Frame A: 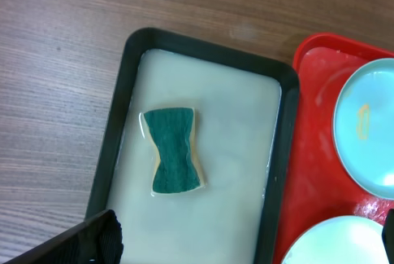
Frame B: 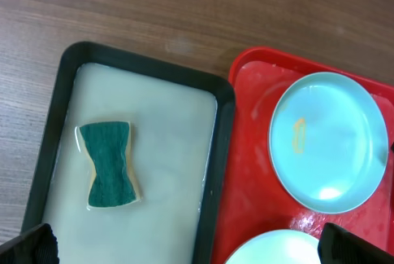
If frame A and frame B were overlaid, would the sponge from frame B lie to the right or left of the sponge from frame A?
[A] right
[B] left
B
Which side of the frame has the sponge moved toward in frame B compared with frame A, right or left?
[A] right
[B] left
B
